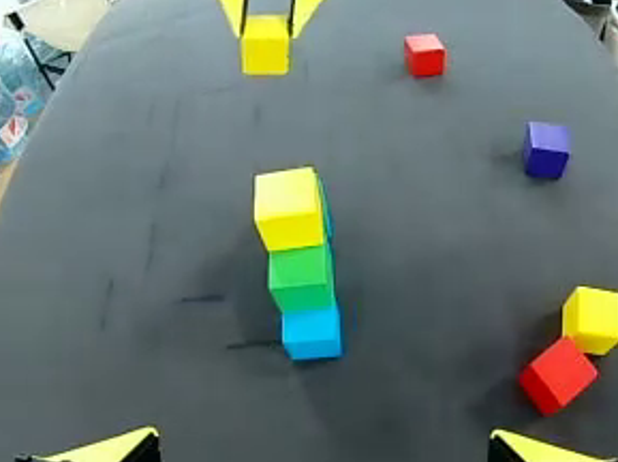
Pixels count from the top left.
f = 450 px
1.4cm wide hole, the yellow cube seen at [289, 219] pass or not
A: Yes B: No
B: No
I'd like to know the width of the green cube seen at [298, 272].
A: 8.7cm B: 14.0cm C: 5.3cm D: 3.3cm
D: 3.3cm
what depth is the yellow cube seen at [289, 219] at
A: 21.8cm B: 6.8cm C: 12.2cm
A: 21.8cm
